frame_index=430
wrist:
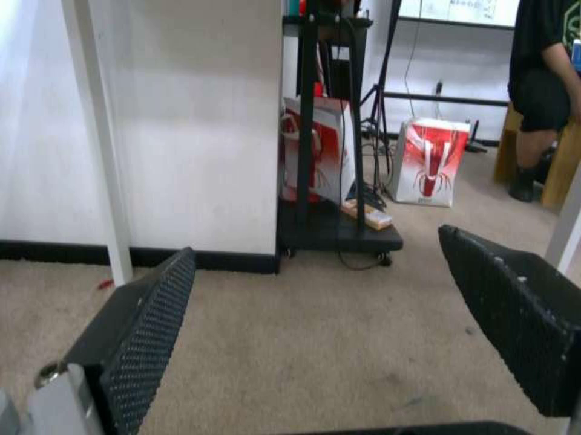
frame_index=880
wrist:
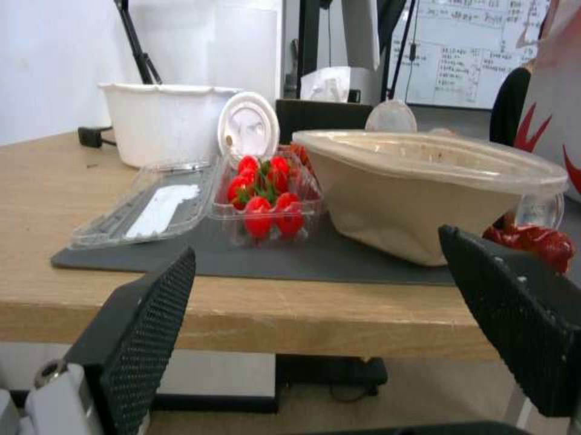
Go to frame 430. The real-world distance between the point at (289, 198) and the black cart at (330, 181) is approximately 0.188 meters.
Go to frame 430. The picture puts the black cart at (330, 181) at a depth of 1.064 meters.
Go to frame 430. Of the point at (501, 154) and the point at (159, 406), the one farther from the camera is the point at (501, 154).
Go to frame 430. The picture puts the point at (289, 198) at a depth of 1.166 meters.
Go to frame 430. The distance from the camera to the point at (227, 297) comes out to 0.816 meters.
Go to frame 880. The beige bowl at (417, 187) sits 0.186 meters from the camera.
